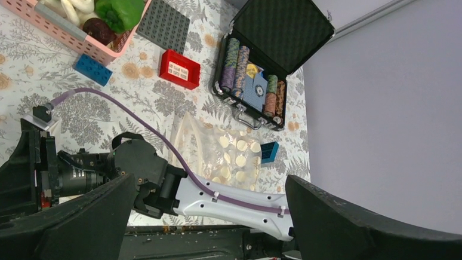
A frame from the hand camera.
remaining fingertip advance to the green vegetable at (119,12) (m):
0.40
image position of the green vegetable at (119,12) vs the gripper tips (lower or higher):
higher
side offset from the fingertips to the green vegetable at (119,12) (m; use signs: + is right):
-0.17
